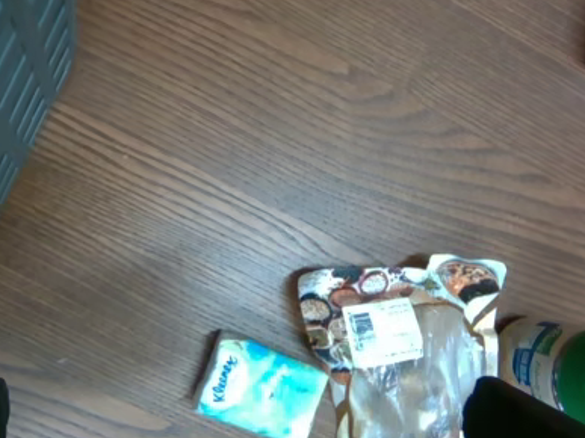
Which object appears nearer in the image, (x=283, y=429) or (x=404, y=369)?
(x=283, y=429)

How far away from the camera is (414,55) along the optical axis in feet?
1.285

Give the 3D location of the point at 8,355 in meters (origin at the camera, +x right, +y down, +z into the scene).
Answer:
(-0.181, 0.088, 0.292)

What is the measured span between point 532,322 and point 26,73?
375 mm

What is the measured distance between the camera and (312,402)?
1.044ft

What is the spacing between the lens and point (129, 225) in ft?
1.049

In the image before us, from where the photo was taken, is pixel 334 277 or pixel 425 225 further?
pixel 425 225

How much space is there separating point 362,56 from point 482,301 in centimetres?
20.1

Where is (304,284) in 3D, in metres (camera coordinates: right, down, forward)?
(0.007, 0.044, 0.332)

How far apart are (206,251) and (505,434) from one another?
26.5 cm

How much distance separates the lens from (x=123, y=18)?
0.328 meters

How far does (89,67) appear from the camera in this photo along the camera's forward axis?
31.9cm

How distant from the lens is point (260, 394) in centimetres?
30.8

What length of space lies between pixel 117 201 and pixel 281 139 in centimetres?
12.4

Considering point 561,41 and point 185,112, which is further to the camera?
point 561,41

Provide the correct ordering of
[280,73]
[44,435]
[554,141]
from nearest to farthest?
[44,435], [280,73], [554,141]

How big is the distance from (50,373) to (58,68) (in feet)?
0.631

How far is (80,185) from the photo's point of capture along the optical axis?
0.312 metres

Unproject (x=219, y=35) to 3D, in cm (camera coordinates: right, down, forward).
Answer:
(-5.2, -13.1, 34.7)

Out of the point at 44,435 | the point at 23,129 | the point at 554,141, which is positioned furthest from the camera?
the point at 554,141

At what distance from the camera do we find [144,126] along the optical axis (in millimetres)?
327

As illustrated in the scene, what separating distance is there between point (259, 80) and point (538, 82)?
0.232 metres

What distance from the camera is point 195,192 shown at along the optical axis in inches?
13.17
